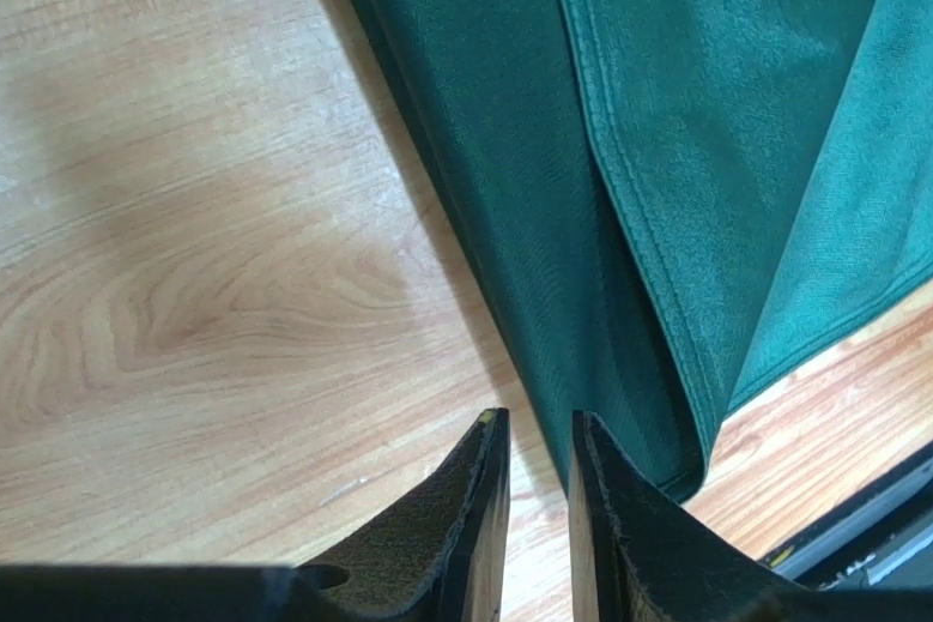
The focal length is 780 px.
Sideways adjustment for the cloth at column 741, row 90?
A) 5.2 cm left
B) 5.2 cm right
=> B
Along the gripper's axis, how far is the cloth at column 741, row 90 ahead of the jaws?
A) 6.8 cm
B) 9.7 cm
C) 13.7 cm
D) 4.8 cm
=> B
